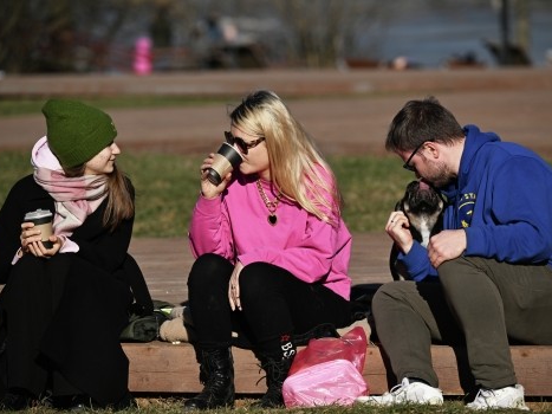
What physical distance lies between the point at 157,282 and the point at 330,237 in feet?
9.44

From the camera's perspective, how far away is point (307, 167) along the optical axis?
10.8 m

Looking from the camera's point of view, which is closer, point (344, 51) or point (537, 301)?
point (537, 301)

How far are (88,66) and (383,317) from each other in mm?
58000

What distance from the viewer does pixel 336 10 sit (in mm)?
71362

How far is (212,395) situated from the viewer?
1039cm

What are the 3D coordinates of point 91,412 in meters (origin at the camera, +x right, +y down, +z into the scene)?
(-0.71, 0.79, 10.14)

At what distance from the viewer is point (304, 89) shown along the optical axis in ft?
138

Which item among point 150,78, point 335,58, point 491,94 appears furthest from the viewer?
point 335,58

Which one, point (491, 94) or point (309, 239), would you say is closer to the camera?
point (309, 239)

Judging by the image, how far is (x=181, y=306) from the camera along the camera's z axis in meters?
11.6

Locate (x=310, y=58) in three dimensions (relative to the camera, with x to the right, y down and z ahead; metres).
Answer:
(0.94, -4.06, 71.68)

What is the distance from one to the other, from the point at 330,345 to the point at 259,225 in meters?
0.96

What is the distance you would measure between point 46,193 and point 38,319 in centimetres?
83

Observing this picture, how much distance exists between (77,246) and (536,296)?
2118 millimetres

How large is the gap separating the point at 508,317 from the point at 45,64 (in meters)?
54.7

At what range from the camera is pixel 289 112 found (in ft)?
35.5

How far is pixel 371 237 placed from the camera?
16.2 m

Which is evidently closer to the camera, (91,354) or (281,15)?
(91,354)

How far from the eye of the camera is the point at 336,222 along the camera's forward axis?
10.8m

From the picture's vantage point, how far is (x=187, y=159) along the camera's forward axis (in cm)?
2385

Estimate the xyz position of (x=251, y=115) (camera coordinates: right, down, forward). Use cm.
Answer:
(-10, -37, 1068)

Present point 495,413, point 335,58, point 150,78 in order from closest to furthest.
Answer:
point 495,413
point 150,78
point 335,58
